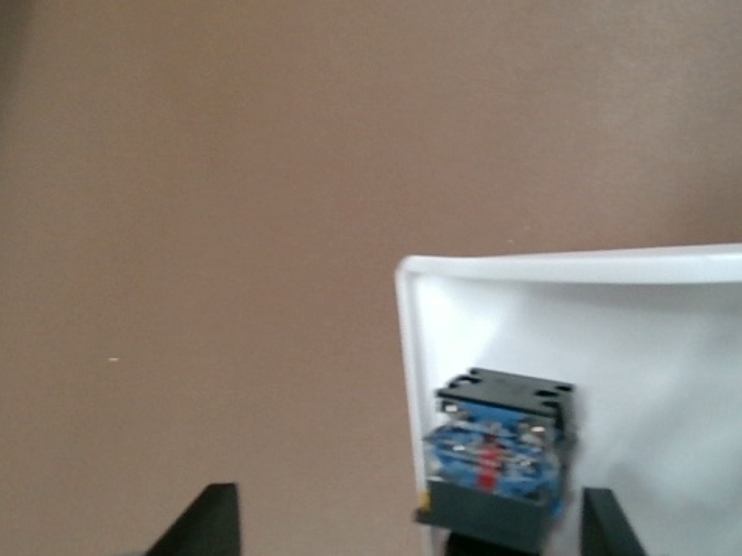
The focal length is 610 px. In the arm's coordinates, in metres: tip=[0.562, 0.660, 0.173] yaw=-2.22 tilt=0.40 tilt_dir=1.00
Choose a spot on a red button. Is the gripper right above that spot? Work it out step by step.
Red button: at (491, 510)
Spot straight below the gripper: (431, 489)
Error right in the picture ≈ 0.017 m
Error up in the picture ≈ -0.003 m
Picture right, in the arm's axes = (cos(yaw), sin(yaw)) = (cos(-2.22), sin(-2.22)) = (-0.605, -0.797)
Picture up, in the arm's axes = (-sin(yaw), cos(yaw)) = (0.797, -0.605)
Move = error right × picture right + error up × picture up = 0.017 × (-0.605, -0.797) + (-0.003) × (0.797, -0.605) = (-0.013, -0.012) m
Target = tip + move = (0.562, 0.660) + (-0.013, -0.012) = (0.549, 0.648) m
Distance to move = √((-0.013)² + (-0.012)²) = 0.018 m
Lined up (within 0.02 m)? 0.018 < 0.02, so yes
